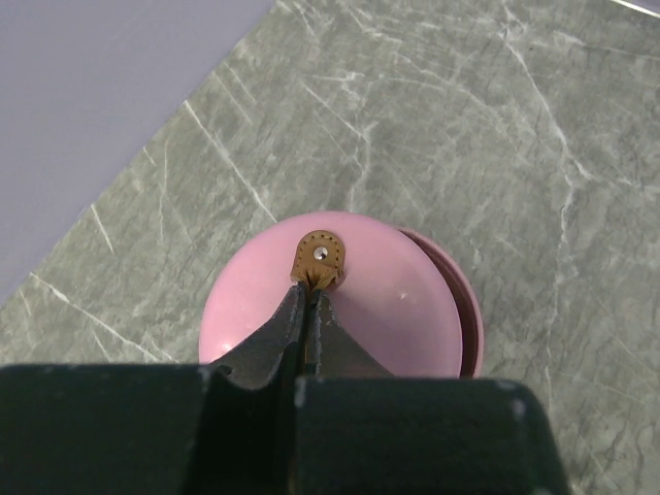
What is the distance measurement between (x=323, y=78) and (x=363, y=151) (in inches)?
3.89

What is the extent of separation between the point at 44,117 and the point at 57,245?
137 millimetres

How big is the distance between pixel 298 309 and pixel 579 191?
326mm

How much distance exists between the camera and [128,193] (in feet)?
1.383

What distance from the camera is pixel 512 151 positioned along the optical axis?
366mm

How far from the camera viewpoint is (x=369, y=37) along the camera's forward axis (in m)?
0.430

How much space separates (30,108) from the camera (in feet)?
1.092

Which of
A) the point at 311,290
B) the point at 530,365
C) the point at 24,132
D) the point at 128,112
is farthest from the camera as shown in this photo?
the point at 128,112

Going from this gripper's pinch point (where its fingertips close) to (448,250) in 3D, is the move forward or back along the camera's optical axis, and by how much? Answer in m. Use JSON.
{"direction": "forward", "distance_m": 0.200}

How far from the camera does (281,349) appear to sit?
0.293ft

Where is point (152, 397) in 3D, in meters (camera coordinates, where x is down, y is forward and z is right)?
(0.012, 0.032, -0.014)

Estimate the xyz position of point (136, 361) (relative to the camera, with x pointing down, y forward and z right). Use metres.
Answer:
(0.102, 0.366, -0.175)

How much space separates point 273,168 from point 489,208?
8.12 inches

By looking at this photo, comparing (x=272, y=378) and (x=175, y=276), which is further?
(x=175, y=276)

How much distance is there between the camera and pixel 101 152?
405mm

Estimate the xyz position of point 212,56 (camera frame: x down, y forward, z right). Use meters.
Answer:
(-0.215, 0.445, -0.128)

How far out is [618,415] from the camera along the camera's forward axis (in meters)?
0.293

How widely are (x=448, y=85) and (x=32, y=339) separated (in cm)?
47.9

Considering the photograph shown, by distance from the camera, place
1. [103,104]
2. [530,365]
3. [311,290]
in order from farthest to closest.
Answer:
[103,104]
[530,365]
[311,290]

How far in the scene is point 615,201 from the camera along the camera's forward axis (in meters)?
0.338

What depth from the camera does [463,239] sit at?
0.350m

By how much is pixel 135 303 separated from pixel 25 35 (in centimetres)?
23.3

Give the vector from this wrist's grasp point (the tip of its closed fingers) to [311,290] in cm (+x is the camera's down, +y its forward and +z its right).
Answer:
(-0.3, -0.2, 0.0)

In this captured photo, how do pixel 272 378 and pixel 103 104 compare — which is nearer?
pixel 272 378

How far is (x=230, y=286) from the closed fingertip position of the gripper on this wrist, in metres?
0.038

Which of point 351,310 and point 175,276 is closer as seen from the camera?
point 351,310

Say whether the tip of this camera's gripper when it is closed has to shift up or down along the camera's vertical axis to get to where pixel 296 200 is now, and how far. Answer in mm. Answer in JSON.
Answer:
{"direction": "up", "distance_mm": 65}
